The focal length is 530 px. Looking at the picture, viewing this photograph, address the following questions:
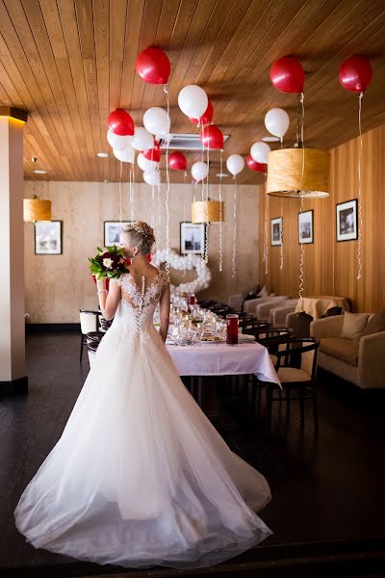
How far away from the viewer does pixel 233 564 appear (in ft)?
8.92

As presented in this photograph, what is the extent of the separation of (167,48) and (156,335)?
269 centimetres

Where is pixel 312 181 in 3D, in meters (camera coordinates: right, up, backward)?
(1.04, 0.93, -4.62)

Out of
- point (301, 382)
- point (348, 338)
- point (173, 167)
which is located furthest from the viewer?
point (173, 167)

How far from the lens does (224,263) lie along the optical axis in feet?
42.9

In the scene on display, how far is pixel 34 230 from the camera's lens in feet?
41.0

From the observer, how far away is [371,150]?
7.66 m

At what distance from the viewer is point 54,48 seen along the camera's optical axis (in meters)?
4.69

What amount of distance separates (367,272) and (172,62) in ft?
14.3

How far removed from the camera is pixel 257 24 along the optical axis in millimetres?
4215

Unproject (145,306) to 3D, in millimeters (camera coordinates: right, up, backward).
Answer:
(-306, -117, -3480)

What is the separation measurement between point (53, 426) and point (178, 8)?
375 cm

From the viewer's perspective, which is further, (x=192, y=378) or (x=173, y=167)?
(x=173, y=167)

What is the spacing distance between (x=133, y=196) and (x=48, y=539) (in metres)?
10.4

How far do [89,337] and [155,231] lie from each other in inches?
308

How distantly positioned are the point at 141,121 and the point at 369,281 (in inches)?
155

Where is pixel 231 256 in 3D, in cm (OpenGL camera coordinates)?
(96, 80, -1313)

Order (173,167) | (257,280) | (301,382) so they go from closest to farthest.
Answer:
(301,382), (173,167), (257,280)

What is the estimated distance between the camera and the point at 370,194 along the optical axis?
302 inches

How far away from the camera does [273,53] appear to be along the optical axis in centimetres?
477

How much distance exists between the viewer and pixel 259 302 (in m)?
11.3

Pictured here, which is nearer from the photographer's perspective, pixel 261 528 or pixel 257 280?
pixel 261 528
